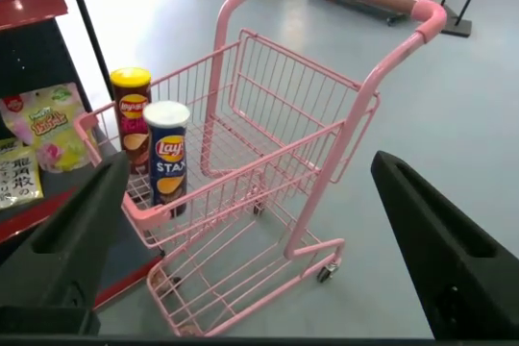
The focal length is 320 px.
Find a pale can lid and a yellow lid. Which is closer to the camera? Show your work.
Pale can lid: pixel (166, 114), depth: about 45.0 cm
Yellow lid: pixel (128, 77), depth: about 53.7 cm
Depths: 45.0 < 53.7
Closer: pale can lid
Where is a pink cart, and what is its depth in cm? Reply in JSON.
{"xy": [282, 113], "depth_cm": 179.4}
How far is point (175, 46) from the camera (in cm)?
251.9
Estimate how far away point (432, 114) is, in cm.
180.6
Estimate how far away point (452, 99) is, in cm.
191.5
